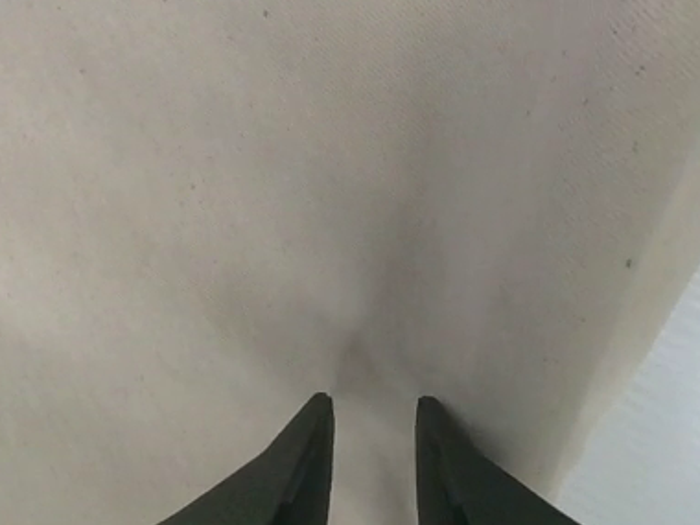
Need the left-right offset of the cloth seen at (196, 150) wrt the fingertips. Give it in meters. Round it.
Left by 0.04 meters.
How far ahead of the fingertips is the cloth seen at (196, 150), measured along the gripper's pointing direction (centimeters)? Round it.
5 centimeters.
